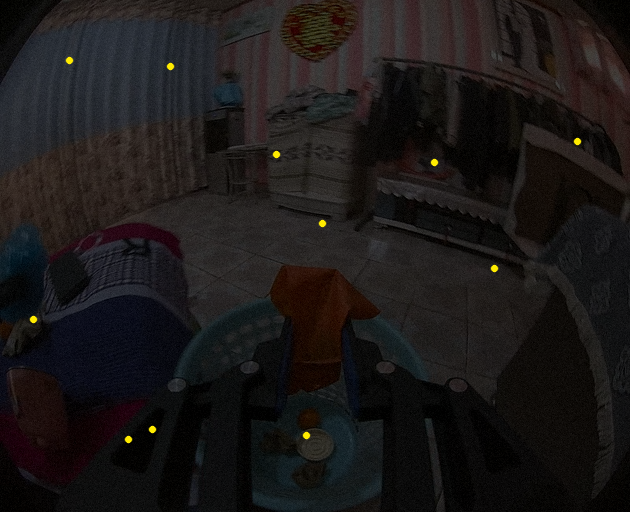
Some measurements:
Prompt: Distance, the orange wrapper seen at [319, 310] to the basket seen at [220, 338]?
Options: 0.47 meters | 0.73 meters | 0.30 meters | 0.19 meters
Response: 0.19 meters

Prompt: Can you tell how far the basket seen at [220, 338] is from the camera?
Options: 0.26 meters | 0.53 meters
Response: 0.26 meters

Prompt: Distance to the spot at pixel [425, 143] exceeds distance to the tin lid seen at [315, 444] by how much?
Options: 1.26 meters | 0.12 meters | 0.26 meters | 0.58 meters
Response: 1.26 meters

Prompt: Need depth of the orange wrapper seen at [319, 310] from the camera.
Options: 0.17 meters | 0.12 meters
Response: 0.12 meters

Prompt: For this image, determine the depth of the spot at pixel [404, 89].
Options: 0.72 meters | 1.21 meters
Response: 1.21 meters

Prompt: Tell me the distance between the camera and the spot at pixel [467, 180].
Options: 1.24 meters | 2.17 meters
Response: 1.24 meters

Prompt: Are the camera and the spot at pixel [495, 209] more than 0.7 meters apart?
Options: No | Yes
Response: Yes

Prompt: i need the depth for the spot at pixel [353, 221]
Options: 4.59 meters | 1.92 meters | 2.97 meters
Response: 1.92 meters

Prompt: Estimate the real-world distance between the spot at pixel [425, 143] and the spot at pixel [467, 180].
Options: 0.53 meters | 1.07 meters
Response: 0.53 meters

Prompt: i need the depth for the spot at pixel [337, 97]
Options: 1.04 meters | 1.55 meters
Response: 1.55 meters

